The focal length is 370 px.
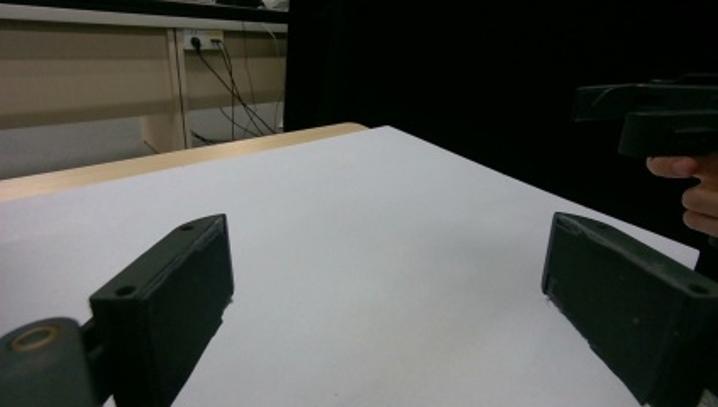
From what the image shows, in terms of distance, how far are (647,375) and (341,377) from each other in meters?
0.204

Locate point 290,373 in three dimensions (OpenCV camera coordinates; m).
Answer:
(-0.044, 0.111, 0.239)

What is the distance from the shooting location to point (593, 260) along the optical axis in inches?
3.21

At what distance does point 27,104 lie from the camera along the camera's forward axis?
1.250 meters

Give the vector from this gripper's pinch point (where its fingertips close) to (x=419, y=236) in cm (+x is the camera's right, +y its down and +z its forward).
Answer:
(5.7, 2.8, 28.8)

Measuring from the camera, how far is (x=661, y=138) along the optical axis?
0.245 meters

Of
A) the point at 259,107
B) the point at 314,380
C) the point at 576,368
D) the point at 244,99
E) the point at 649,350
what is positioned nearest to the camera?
the point at 649,350

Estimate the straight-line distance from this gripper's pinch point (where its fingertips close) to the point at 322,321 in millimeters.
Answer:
190

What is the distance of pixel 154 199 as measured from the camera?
1.295ft

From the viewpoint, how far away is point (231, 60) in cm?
165.6

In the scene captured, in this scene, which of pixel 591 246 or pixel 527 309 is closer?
pixel 591 246

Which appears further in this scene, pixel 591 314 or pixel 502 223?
pixel 502 223

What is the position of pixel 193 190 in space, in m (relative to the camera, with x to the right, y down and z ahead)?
(-0.189, -0.015, 0.422)

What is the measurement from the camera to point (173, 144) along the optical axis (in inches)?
69.98

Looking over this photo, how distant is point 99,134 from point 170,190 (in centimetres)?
213.5

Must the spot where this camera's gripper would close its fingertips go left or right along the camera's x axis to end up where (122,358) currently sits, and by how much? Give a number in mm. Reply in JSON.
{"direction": "left", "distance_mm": 47}

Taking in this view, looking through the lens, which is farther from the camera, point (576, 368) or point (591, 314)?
point (576, 368)

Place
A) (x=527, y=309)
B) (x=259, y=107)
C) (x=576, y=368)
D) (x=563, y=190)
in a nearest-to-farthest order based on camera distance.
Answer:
(x=576, y=368) → (x=527, y=309) → (x=563, y=190) → (x=259, y=107)

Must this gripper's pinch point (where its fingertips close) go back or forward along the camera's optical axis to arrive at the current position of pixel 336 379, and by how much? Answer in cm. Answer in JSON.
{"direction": "forward", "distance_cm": 12.7}

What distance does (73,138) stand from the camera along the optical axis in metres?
2.000

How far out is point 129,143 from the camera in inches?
80.77

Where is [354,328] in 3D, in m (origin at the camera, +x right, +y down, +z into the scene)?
(-0.003, 0.094, 0.279)

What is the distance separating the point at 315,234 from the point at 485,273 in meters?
0.173

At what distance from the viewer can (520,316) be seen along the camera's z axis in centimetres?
31.4

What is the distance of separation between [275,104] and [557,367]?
2.159 m

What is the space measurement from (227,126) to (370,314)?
2.199 metres

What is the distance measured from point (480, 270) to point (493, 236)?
0.242 ft
